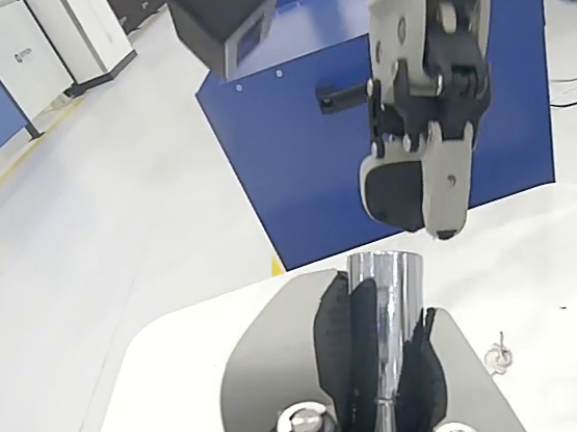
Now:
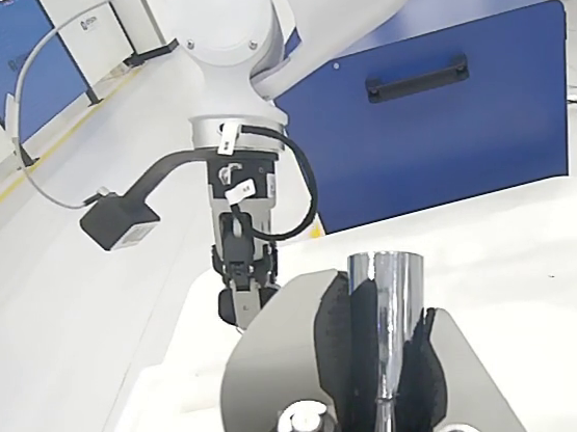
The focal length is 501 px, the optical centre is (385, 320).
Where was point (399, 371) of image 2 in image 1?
moved
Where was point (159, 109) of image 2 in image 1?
[104, 139]
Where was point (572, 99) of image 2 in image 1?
hidden
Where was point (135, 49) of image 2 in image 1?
[75, 78]
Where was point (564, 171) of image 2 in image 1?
[551, 178]
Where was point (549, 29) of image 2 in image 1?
[527, 17]
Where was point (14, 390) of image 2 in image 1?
out of view
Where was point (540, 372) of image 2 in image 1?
out of view
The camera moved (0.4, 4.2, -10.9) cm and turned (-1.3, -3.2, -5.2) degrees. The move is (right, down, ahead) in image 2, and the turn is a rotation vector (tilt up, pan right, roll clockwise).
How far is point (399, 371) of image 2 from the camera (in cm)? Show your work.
Same point in image 1: it moved, so can't triangulate
Estimated depth: about 12.1 cm
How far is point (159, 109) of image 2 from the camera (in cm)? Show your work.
Same point in image 1: (104, 139)
Lens distortion: too large to triangulate
Estimated depth: about 397.8 cm
